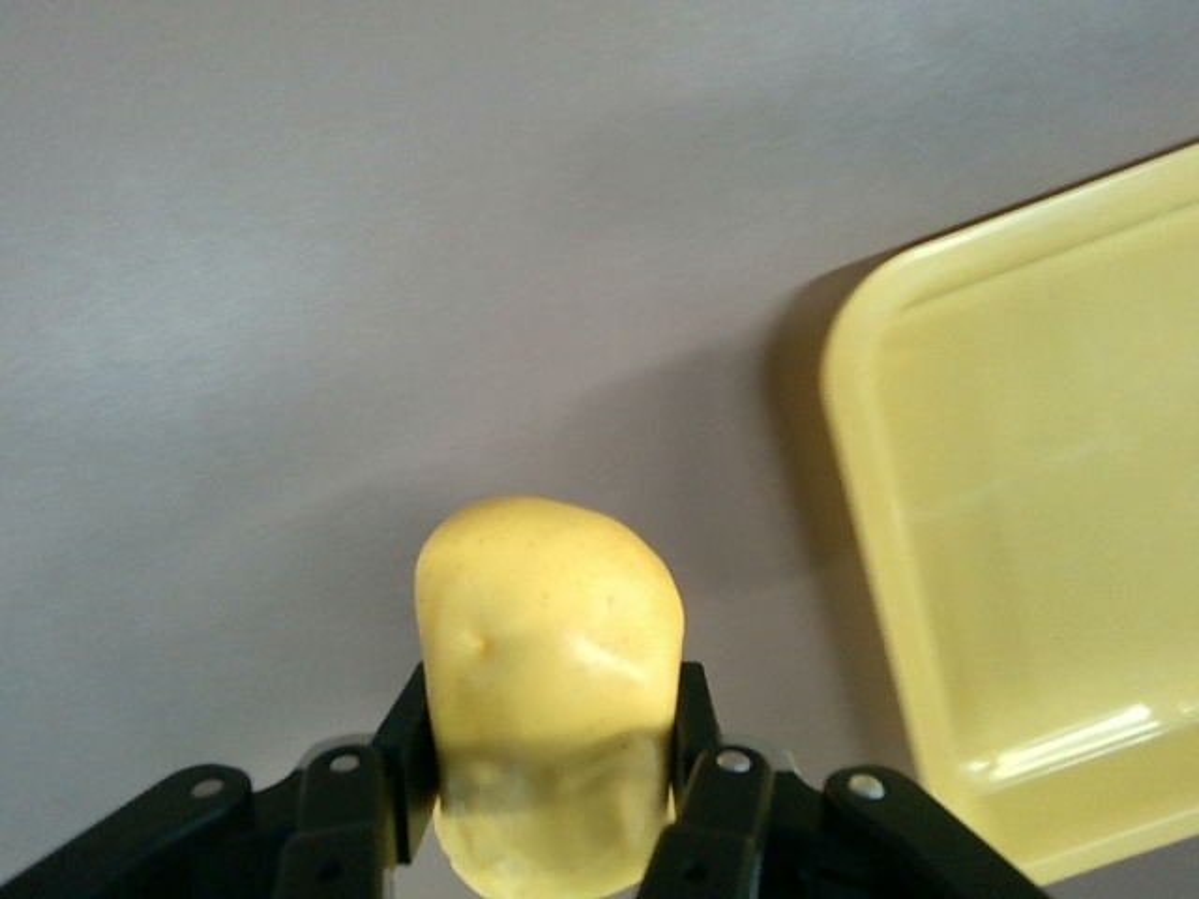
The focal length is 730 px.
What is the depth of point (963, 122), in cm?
22.7
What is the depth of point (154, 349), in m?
0.23
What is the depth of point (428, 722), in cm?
13.7
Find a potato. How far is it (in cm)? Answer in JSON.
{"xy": [547, 703], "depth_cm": 12.6}
